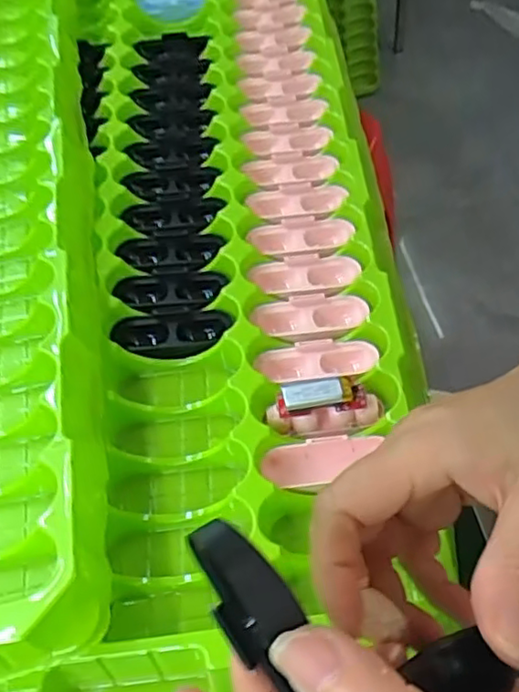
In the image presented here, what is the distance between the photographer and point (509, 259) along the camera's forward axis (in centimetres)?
145.8

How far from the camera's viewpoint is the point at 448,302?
1.372 metres

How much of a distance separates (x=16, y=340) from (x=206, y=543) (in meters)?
0.231

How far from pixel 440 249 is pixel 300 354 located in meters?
1.190

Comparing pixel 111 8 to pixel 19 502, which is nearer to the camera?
pixel 19 502

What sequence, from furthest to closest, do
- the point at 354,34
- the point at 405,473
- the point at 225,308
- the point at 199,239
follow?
the point at 354,34, the point at 199,239, the point at 225,308, the point at 405,473

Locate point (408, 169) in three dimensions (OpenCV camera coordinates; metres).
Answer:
(0.361, -0.409, 1.575)

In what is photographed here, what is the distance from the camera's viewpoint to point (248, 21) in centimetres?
56.0

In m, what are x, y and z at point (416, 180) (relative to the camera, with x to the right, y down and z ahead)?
(0.375, -0.381, 1.559)

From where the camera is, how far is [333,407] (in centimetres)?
31.5

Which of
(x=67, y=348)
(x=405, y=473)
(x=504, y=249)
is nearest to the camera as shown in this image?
(x=405, y=473)

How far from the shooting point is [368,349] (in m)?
0.343

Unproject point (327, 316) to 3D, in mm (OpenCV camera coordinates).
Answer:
(39, -15, 363)

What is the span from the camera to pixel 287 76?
20.03 inches

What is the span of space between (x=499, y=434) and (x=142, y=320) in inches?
9.14

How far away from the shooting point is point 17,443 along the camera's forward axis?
31.3cm

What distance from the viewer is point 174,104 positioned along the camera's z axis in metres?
0.500

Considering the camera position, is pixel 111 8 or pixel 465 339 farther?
pixel 465 339

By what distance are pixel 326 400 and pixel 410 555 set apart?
0.103m

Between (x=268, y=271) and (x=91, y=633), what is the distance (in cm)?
22.2

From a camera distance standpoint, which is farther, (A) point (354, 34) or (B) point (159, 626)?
(A) point (354, 34)

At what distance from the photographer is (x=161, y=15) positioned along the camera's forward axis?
566mm

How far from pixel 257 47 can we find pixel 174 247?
217 mm
